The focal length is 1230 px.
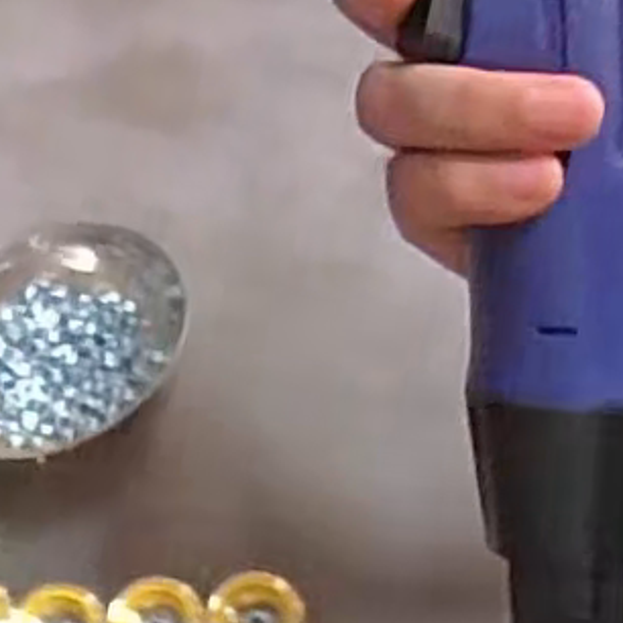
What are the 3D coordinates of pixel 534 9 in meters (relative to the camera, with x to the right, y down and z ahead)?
(0.043, -0.058, 0.239)

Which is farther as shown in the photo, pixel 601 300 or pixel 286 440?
pixel 286 440

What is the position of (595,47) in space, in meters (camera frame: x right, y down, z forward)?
(0.055, -0.051, 0.241)

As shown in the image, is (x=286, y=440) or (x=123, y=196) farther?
(x=123, y=196)

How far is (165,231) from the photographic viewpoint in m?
0.531

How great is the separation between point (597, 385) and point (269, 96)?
35.5 cm

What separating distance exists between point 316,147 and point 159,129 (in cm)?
7.5

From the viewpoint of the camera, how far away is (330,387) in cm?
49.4

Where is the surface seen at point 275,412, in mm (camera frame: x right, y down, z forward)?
(-14, 40, 491)

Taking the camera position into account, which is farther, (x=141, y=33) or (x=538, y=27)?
(x=141, y=33)

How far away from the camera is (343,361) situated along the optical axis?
0.498 meters

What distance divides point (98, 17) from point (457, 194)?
40.6 cm

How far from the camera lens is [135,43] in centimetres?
59.2

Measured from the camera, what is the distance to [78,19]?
0.601m

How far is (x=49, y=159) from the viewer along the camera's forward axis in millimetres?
551

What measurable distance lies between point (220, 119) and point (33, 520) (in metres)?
0.205

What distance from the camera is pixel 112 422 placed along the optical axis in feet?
1.586

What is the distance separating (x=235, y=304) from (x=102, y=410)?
7.3cm

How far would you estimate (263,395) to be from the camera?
493 mm

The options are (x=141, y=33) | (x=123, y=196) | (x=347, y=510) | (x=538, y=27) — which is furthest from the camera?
(x=141, y=33)

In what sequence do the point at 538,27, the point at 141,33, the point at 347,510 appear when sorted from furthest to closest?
the point at 141,33 → the point at 347,510 → the point at 538,27

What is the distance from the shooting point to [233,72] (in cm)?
58.4

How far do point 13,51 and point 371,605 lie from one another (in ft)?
1.031
